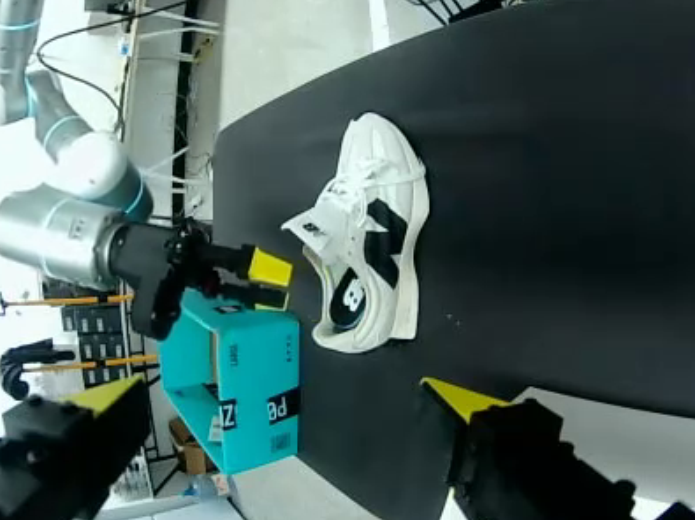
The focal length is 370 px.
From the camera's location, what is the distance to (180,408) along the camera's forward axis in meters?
0.77

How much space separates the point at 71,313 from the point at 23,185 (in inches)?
46.54

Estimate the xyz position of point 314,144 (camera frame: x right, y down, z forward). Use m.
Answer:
(-0.051, -0.189, 0.586)

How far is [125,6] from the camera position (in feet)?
7.39

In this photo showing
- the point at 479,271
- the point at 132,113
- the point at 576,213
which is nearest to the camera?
the point at 576,213

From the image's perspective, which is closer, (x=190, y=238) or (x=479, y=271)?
(x=190, y=238)

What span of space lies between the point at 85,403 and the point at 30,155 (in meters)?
3.38

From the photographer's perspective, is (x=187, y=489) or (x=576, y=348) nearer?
(x=576, y=348)

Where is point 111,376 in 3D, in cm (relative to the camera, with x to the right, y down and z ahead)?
(-185.9, 97.4, 244.2)

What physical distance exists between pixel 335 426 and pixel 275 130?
1.792ft

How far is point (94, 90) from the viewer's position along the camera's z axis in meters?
2.44

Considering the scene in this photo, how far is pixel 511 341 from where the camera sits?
1.183 ft

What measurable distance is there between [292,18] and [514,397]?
222.2 centimetres

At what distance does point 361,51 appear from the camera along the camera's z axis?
1.51 metres

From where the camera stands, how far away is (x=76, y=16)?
2177 mm

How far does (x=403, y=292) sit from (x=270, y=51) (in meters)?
2.17

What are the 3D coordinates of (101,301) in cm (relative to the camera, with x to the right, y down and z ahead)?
(-171.5, 30.4, 218.2)

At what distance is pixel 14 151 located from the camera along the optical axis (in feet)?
6.67

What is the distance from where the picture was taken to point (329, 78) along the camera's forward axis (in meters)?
0.54

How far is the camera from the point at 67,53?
7.242ft

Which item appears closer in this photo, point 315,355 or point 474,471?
point 474,471

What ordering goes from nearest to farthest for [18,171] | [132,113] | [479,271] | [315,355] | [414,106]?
[479,271], [414,106], [315,355], [18,171], [132,113]

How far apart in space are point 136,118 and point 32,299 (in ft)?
6.16
